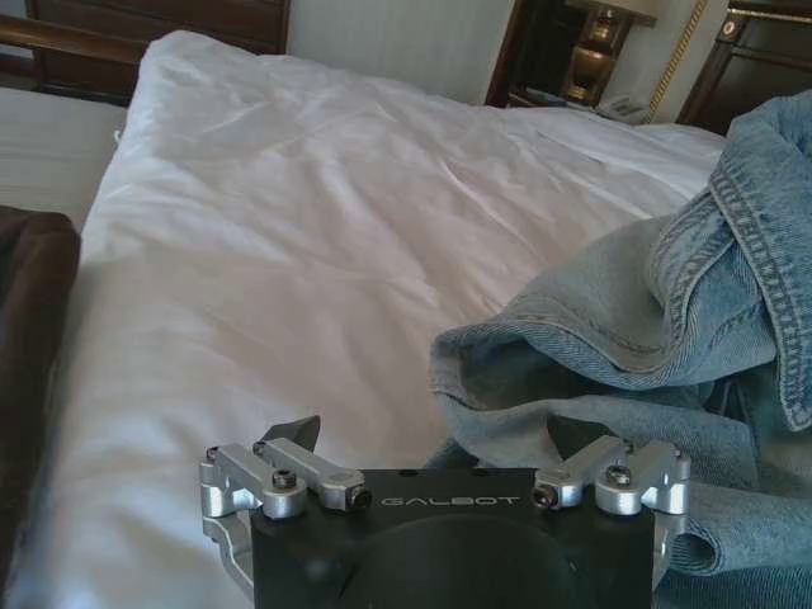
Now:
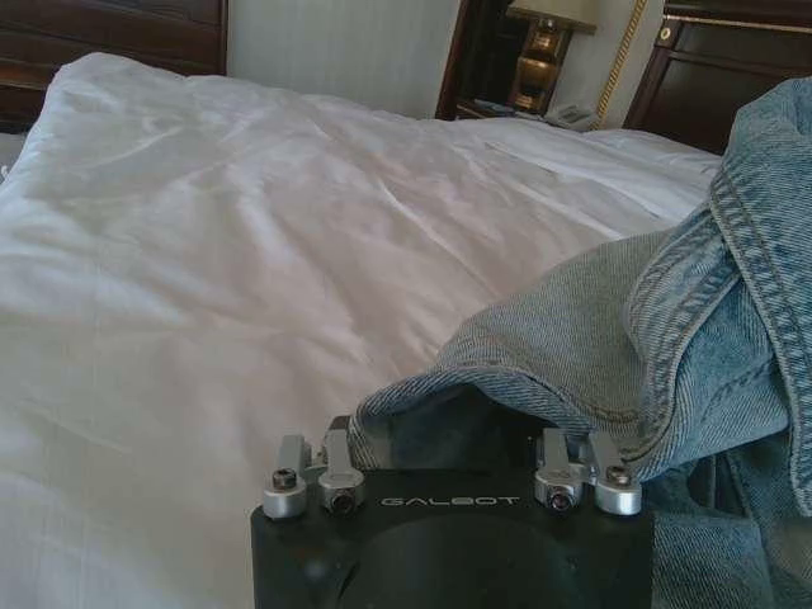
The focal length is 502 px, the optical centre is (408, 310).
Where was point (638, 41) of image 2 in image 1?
[699, 34]
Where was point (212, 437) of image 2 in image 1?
[326, 345]
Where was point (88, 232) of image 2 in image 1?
[207, 188]
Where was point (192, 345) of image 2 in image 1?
[301, 280]
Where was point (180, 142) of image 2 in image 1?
[264, 116]
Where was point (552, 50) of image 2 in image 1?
[609, 41]
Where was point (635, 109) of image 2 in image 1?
[690, 104]
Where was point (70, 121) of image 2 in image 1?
[172, 93]
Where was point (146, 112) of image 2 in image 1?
[232, 87]
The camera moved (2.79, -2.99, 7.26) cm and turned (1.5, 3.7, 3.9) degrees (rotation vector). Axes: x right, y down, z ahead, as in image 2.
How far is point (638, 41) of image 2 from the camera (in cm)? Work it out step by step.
Same point in image 1: (699, 34)
Lens distortion: small
Without the rotation = (699, 34) rotated by (-1.5, -3.7, -3.9) degrees = (636, 42)
Disparity in x = 636 - 638 = -2 px, too small to triangulate
Estimated depth ≈ 222.6 cm
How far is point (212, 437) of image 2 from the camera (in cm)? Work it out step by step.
Same point in image 1: (326, 345)
Lens distortion: small
Without the rotation = (326, 345) rotated by (-1.5, -3.7, -3.9) degrees = (295, 365)
Disparity in x = 295 - 212 = 83 px
Pixels from centre = 295 - 408 = -113 px
Depth = (focal length * move right - pixels from centre * move ahead) / disparity = (502 * 2.79 - (-113) * 7.26) / 83 = (1400.58 - (-820.38)) / 83 = 2220.96 / 83 = 26.8 cm
